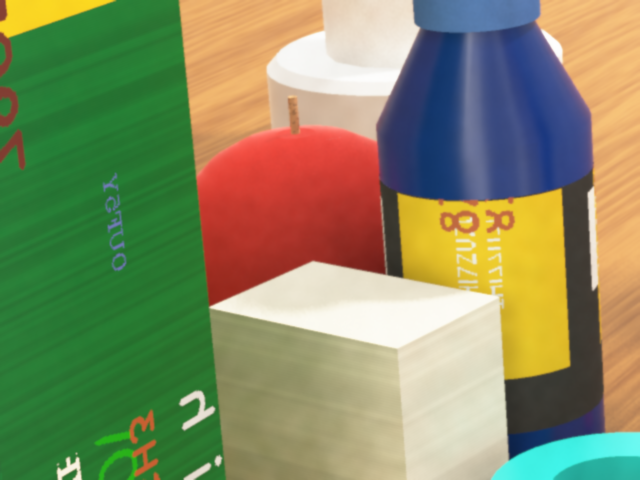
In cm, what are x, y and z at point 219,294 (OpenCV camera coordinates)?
(-2.6, 1.4, 61.3)

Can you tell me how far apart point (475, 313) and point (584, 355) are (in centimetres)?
4.6

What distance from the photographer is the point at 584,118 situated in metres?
0.548

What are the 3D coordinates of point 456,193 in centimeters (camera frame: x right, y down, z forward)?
(3.2, -1.1, 53.9)

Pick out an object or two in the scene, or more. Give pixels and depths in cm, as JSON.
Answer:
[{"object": "bottle", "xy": [501, 201], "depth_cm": 53.8}]

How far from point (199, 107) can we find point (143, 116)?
0.541 meters

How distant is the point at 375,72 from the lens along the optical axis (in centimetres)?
82.8

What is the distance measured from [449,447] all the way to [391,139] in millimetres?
75

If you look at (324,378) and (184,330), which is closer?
(184,330)

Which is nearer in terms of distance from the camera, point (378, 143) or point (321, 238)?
point (378, 143)

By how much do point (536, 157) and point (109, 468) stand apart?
168 mm

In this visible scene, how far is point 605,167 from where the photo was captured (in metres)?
0.816

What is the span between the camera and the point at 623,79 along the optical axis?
3.059ft

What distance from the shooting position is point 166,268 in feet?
1.356

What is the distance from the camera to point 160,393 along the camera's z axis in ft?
1.365

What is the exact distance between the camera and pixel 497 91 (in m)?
0.536

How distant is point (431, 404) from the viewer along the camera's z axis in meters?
0.518

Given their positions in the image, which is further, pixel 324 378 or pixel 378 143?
pixel 378 143
